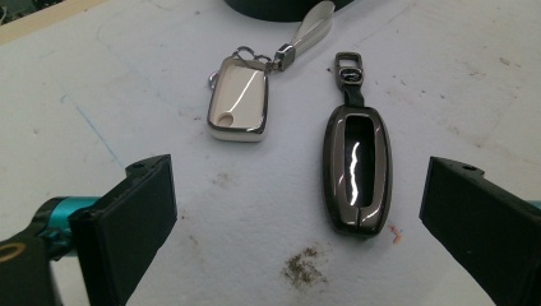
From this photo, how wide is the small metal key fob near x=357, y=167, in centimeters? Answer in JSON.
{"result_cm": 4.0}

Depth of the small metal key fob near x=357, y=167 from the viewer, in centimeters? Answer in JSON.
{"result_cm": 16.5}

